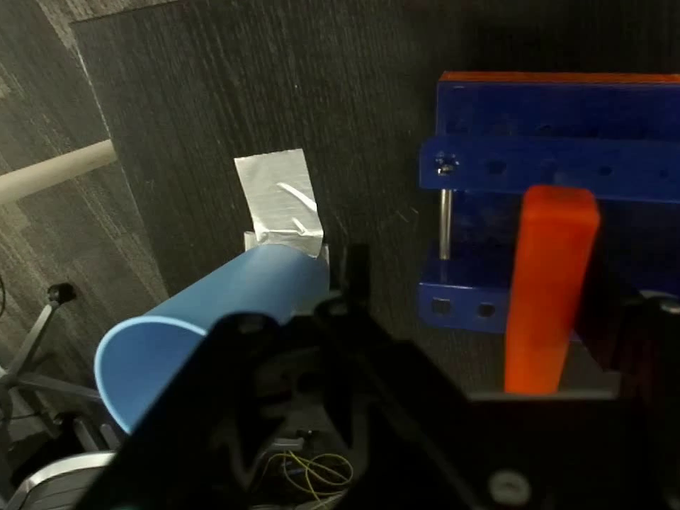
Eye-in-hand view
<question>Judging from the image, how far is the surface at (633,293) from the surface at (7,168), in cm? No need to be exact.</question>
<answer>196</answer>
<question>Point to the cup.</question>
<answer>(268,283)</answer>
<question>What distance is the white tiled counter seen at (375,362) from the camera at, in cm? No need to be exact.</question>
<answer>no white tiled counter in view</answer>
